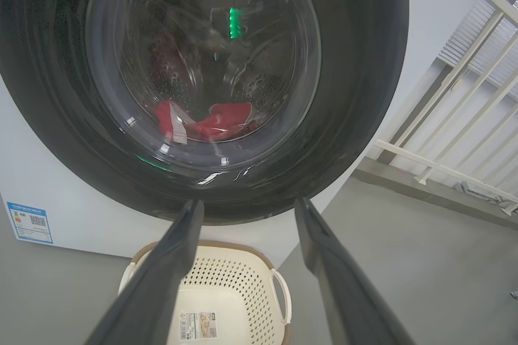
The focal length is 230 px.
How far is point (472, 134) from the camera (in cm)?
123.8
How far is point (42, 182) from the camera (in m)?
0.38
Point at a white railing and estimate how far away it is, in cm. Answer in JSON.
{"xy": [481, 175], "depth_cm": 138.9}
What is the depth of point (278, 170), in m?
0.37
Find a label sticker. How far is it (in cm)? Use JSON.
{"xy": [198, 322], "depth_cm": 47.7}
